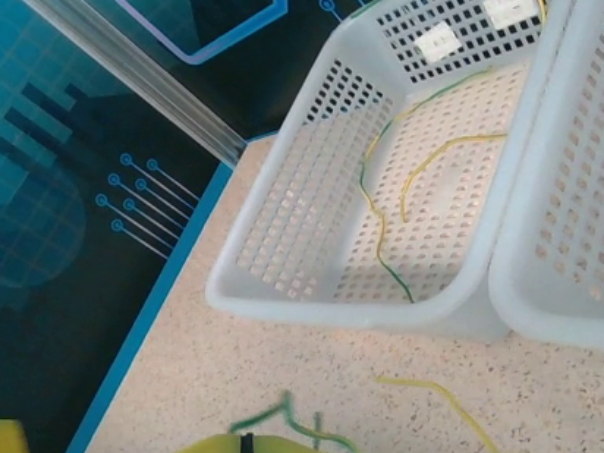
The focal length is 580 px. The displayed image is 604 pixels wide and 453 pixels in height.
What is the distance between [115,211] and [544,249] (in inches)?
25.68

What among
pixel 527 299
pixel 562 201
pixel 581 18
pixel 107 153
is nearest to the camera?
pixel 527 299

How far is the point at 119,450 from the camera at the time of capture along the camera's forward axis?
63.9 cm

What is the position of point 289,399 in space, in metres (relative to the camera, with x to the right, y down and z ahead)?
(-0.011, 0.152, 0.499)

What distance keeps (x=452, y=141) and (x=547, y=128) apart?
8.20 inches

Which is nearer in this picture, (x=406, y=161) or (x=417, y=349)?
(x=417, y=349)

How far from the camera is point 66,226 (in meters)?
0.775

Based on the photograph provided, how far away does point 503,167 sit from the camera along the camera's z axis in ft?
1.093

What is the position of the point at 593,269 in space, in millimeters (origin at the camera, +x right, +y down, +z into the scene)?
(153, 23, 319)

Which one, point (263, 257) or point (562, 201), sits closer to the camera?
point (562, 201)

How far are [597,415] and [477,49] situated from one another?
352 mm

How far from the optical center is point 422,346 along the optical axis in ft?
1.429

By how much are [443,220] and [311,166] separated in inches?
5.51

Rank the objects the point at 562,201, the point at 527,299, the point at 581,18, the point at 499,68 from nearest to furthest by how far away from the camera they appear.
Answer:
the point at 527,299 → the point at 562,201 → the point at 581,18 → the point at 499,68

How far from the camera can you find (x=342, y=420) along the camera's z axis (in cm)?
44.6

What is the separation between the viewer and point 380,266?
0.510 m

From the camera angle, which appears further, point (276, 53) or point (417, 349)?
point (276, 53)

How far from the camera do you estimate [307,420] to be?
472 mm

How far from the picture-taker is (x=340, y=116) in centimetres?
59.0

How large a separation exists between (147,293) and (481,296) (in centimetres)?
63.1

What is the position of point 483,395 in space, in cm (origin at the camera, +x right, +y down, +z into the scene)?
(11.6, 10.9, 38.0)

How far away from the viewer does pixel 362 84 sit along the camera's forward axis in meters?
0.612

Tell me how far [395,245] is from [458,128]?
0.419ft
